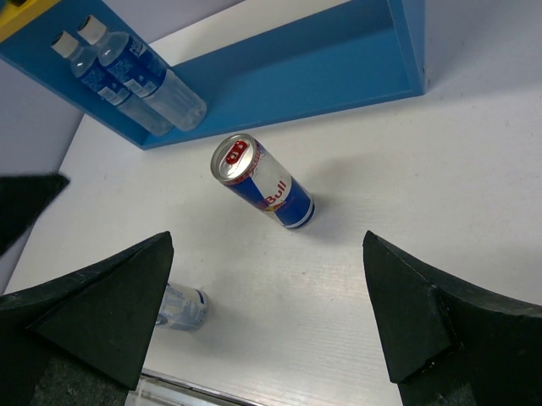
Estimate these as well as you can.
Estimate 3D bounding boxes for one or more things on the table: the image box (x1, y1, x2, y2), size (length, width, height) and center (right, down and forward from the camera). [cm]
red bull can: [211, 134, 315, 229], [5.0, 4.9, 13.2], [0.1, -1.4, 35.6] cm

